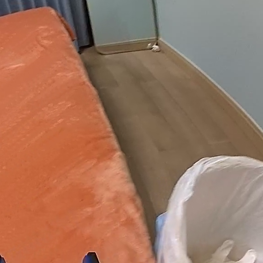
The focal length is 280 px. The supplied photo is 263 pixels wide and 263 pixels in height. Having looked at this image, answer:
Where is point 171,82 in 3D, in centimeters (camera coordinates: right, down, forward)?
(24.7, -29.4, 166.6)

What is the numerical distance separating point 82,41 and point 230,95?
1150mm

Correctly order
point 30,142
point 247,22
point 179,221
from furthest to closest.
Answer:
point 247,22 → point 30,142 → point 179,221

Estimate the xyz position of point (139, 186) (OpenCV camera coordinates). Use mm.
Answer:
(32, 195, 1012)

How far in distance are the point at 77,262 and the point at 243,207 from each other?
0.276 m

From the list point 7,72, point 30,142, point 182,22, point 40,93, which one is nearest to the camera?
point 30,142

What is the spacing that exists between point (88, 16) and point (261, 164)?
185.3cm

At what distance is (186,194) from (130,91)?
128.4 centimetres

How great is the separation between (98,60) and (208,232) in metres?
1.667

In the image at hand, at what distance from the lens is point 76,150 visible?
0.429 meters

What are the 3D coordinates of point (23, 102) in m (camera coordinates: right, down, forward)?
(-0.217, -0.065, 0.554)

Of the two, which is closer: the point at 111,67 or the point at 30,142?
the point at 30,142

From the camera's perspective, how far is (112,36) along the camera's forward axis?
206.5cm

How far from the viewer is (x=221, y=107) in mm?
1467

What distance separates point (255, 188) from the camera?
1.287 feet

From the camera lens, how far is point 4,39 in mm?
957

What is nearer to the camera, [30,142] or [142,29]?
[30,142]

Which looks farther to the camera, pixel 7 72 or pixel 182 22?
pixel 182 22

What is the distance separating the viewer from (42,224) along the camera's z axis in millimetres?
316

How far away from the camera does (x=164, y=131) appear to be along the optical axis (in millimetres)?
1287

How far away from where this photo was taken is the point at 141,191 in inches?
39.15

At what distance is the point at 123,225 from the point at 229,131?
1099 mm

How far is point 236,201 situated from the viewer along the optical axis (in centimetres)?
40.8
